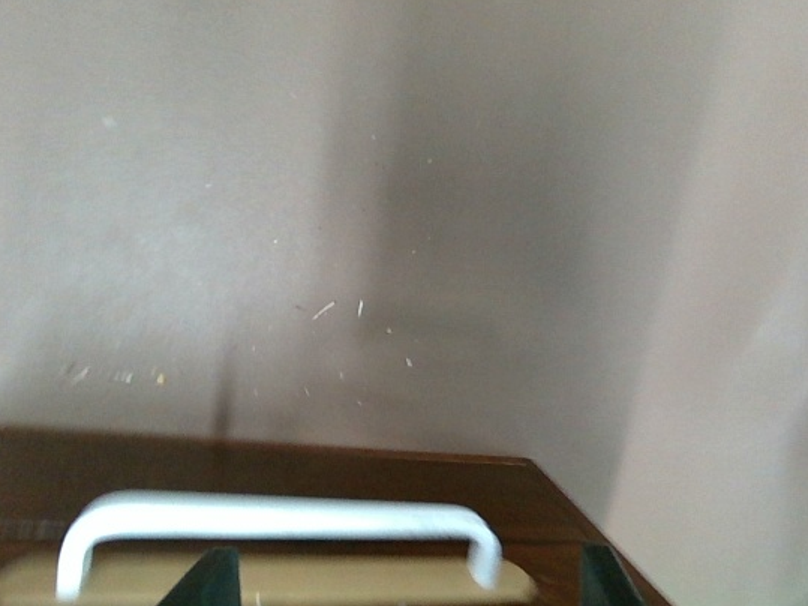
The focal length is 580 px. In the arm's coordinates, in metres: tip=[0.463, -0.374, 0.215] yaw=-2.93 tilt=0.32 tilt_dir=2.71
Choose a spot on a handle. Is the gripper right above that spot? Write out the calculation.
Handle: pixel (123, 515)
Spot straight below the gripper: (341, 356)
Gap right in the image ~ -0.093 m
Gap up in the image ~ -0.009 m
Image right, in the arm's axes = (cos(yaw), sin(yaw)) = (cos(-2.93), sin(-2.93)) = (-0.978, -0.210)
Image up, in the arm's axes = (-sin(yaw), cos(yaw)) = (0.210, -0.978)
Move = gap right * image right + gap up * image up = -0.093 * (-0.978, -0.210) + (-0.009) * (0.210, -0.978) = (0.089, 0.028) m
Target = tip + move = (0.463, -0.374) + (0.089, 0.028) = (0.552, -0.346) m
Distance to move = sqrt(0.089**2 + 0.028**2) = 0.093 m
Lined up (within 0.02 m)? 0.093 >= 0.02, so no
